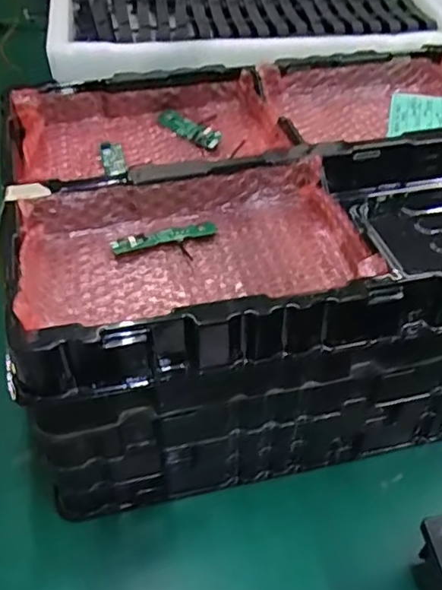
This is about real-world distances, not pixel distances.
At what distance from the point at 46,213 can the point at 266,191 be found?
168mm

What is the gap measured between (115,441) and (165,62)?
0.400 m

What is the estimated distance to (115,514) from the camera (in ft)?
1.459

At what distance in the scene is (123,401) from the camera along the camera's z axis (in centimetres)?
36.7

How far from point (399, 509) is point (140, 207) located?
309 mm

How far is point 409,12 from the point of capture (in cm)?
75.5

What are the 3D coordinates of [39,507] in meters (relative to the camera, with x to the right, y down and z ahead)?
(-0.141, 0.165, 0.457)

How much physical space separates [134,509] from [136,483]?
0.031 m

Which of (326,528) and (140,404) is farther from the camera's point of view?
(326,528)

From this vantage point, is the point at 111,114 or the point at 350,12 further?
the point at 350,12

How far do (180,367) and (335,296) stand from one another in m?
0.100

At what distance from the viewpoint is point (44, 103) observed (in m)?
0.576

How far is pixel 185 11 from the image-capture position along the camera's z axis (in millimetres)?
764

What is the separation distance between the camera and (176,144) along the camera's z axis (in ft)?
1.871

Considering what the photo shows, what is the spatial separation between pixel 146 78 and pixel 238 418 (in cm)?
36.7

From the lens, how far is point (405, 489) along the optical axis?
0.464 m

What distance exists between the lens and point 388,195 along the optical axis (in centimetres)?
52.0

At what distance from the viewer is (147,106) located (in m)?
0.600

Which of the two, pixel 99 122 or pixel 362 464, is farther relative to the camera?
pixel 99 122

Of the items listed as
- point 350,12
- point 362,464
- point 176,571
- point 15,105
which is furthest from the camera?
point 350,12

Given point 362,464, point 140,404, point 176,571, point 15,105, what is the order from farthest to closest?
point 15,105, point 362,464, point 176,571, point 140,404

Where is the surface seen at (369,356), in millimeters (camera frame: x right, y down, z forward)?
(98, 41, 395)

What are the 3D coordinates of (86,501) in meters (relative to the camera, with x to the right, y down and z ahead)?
(-0.099, 0.152, 0.432)
